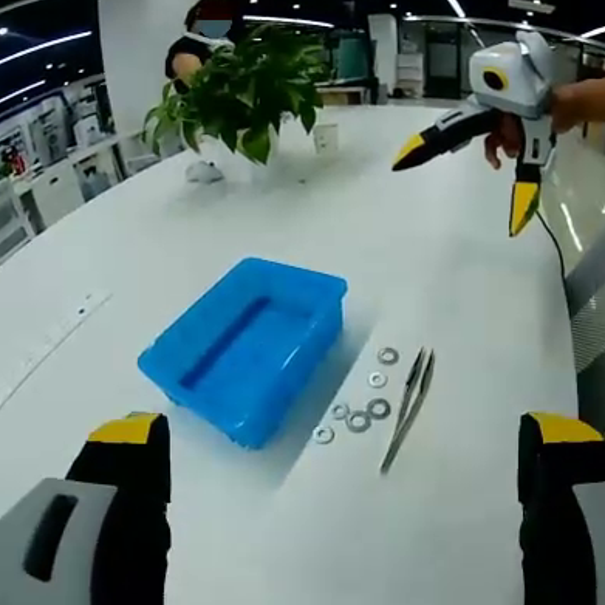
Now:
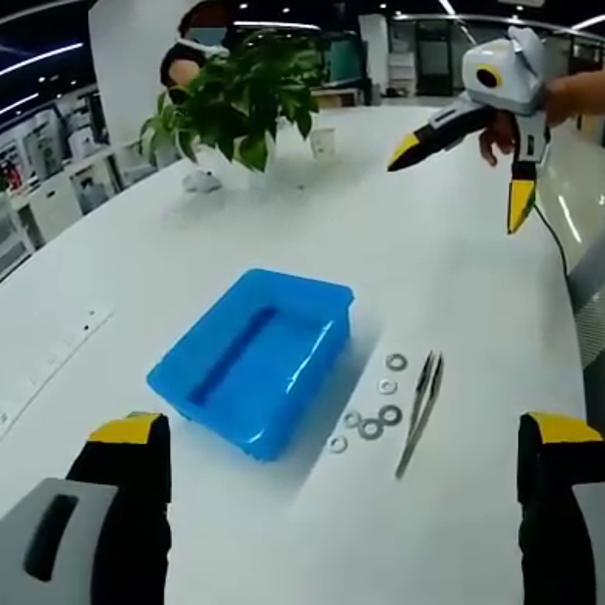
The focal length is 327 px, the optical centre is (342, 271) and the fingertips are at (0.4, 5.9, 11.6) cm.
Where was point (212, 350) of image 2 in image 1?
[205, 336]
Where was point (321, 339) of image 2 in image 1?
[312, 329]
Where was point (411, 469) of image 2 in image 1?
[397, 464]
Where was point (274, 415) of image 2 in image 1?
[263, 403]
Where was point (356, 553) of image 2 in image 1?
[339, 546]
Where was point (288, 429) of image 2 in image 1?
[276, 418]
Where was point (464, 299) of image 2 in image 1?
[461, 297]
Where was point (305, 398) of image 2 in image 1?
[294, 387]
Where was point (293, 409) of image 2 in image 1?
[282, 398]
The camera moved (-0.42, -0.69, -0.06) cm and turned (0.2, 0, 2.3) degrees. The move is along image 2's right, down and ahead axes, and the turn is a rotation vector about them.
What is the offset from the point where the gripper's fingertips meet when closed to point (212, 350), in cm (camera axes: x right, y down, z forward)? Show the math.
Same point in image 1: (205, 336)
Lens distortion: small
Without the rotation = (205, 336) rotated by (-0.2, 0, -2.3) degrees = (208, 343)
Disparity in y = 343 - 350 = -7 px, too small to triangulate
Depth by eye ≈ 29.1 cm
Right of the camera ≈ -12.4 cm
Down from the camera ≈ 7.6 cm
Offset = (right, down, depth) - fingertips = (-12.4, 7.6, 29.1) - (0.4, 5.9, 11.6) = (-12.8, 1.7, 17.5) cm
Would the fingertips close on that exact spot? no
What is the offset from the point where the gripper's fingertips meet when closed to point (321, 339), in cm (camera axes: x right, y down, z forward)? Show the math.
Same point in image 1: (312, 329)
Lens distortion: small
Without the rotation = (312, 329) rotated by (-0.2, 0, -2.3) degrees = (314, 331)
Disparity in y = 331 - 339 = -8 px, too small to triangulate
Depth by eye ≈ 25.2 cm
Right of the camera = (x - centre x) * depth / focal length = (321 - 342) * 25.2 / 327 = -1.6 cm
Down from the camera = (y - centre y) * depth / focal length = (339 - 271) * 25.2 / 327 = 5.2 cm
Offset = (right, down, depth) - fingertips = (-1.6, 5.2, 25.2) - (0.4, 5.9, 11.6) = (-2.0, -0.7, 13.6) cm
Would the fingertips close on that exact spot? no
